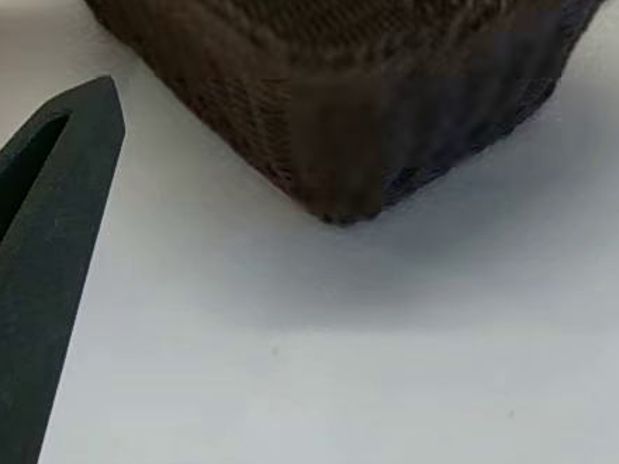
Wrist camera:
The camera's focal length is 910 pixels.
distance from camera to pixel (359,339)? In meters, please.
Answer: about 0.348 m
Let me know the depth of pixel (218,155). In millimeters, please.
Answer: about 429 mm
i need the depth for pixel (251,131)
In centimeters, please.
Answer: about 38.3 cm
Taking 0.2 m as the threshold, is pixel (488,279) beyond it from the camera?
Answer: yes
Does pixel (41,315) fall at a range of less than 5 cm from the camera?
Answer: no
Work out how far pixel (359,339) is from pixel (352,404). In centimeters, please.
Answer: about 2.8 cm
